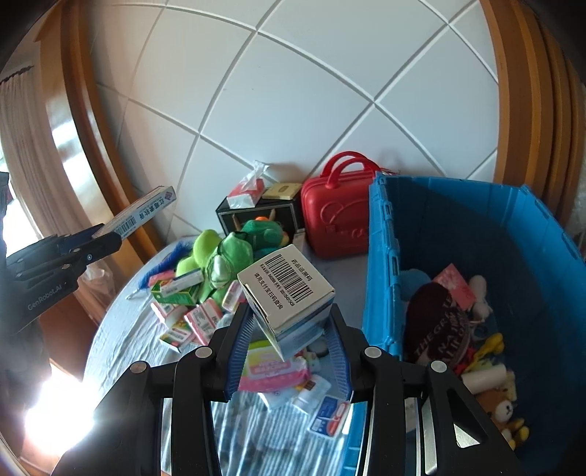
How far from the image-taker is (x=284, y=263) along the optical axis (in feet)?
0.323

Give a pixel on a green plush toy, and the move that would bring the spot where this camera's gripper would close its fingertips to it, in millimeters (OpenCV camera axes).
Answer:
(227, 256), offset (-157, -21, 432)

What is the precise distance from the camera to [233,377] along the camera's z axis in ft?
0.236

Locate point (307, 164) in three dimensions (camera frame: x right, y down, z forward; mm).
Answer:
(63, -284, 709)

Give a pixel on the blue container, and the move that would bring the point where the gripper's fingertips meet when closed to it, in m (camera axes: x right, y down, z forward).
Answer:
[381,278], offset (0.101, -0.005, 0.105)

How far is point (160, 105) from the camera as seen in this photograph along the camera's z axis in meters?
0.623

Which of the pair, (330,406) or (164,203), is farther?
(330,406)

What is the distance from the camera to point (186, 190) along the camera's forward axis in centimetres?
86.8

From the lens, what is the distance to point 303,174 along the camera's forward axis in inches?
28.96

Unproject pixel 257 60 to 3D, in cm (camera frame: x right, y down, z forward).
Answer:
(-9.5, -57.3, 50.1)

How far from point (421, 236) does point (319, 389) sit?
15.94 inches

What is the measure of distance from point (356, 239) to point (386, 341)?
487 mm

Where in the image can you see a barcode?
[287,289]

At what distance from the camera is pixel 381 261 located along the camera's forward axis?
0.253 meters

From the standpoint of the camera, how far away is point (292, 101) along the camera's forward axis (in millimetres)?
578

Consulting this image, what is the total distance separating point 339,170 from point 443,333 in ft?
1.459

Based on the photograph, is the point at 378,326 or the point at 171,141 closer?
the point at 378,326

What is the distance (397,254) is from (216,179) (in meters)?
0.752

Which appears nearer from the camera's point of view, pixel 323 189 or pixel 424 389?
pixel 424 389

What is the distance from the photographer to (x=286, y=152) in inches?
27.34
